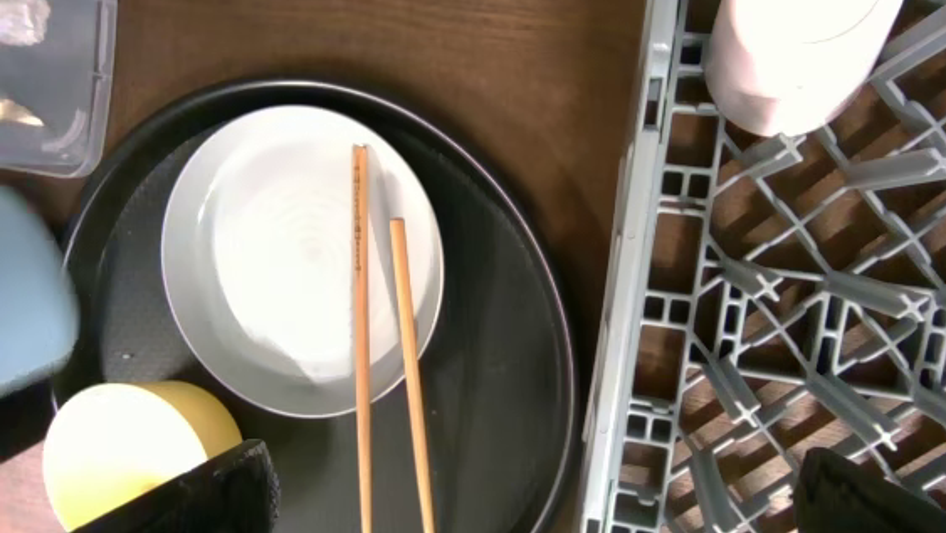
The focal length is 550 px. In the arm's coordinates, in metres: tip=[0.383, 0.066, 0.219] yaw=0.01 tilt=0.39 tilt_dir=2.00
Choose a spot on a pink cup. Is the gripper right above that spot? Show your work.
Pink cup: pixel (798, 39)
Going straight down, the gripper lands at: (599, 305)
Error right in the picture ≈ 0.075 m
Error up in the picture ≈ 0.110 m
Picture right, in the arm's axes = (cos(yaw), sin(yaw)) = (cos(0.01), sin(0.01)) = (1.000, 0.010)
Picture up, in the arm's axes = (-sin(yaw), cos(yaw)) = (-0.010, 1.000)
Move = error right × picture right + error up × picture up = 0.075 × (1.000, 0.010) + 0.110 × (-0.010, 1.000) = (0.074, 0.111) m
New position = tip + move = (0.383, 0.066) + (0.074, 0.111) = (0.457, 0.177) m
Length of the move = √(0.074² + 0.111²) = 0.133 m
Lined up (within 0.02 m)? 0.133 ≥ 0.02, so no
